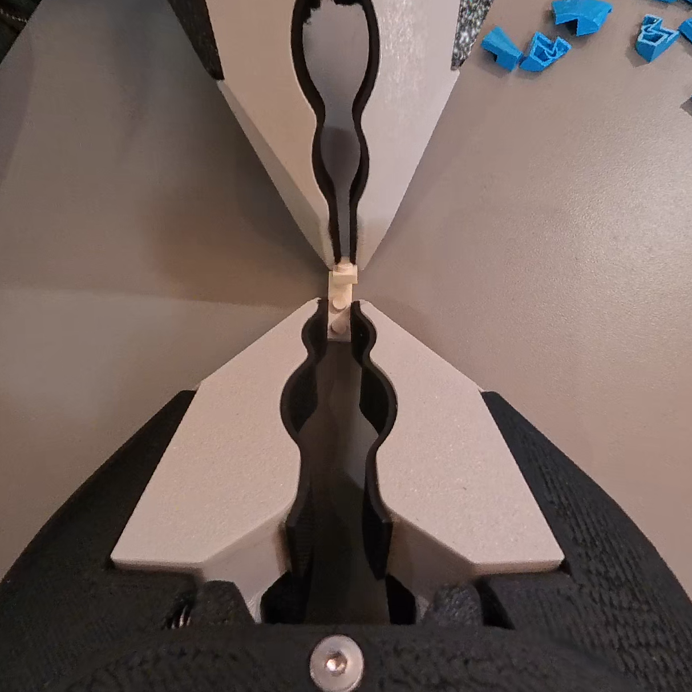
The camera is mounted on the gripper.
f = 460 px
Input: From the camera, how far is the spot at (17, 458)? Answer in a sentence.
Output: The spot at (17, 458) sits about 140 millimetres away.
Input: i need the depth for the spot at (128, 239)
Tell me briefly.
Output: Maybe 162 millimetres.
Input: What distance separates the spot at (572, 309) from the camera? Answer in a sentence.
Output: I'd say 157 millimetres.
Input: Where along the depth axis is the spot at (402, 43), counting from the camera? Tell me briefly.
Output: 109 millimetres or so.
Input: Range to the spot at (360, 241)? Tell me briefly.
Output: Depth: 142 millimetres.
